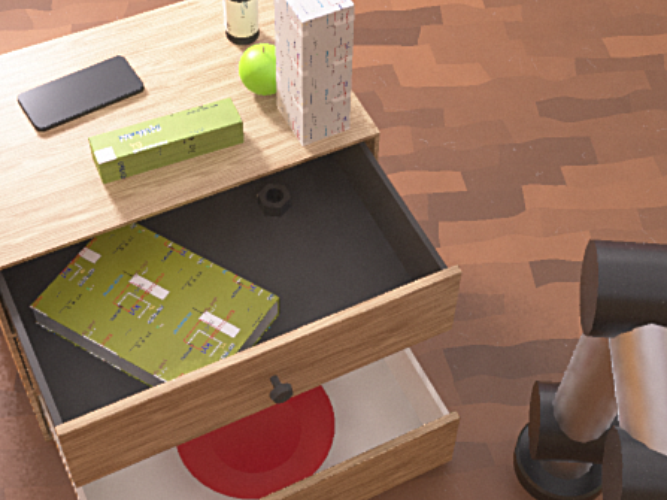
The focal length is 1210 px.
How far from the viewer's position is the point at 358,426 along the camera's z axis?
5.635ft

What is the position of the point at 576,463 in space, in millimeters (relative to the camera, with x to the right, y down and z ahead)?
(326, 286, 1605)

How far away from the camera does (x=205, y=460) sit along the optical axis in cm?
167.2

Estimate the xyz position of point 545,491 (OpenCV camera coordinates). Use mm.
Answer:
(289, 330, 1634)

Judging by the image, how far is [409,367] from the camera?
1.683m

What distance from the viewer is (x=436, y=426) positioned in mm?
1581

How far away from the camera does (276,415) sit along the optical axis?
1721 millimetres

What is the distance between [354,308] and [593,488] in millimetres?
500

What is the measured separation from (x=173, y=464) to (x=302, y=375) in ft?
1.175

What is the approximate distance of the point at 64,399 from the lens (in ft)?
4.701

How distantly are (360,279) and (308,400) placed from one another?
0.267 m

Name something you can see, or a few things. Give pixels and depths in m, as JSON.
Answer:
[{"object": "box", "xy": [314, 54], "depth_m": 1.378}, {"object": "nut", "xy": [273, 193], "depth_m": 1.608}, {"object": "book", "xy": [152, 306], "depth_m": 1.469}, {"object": "bottle", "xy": [240, 0], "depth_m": 1.536}]

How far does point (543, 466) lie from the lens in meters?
1.648

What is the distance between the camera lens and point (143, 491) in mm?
1655
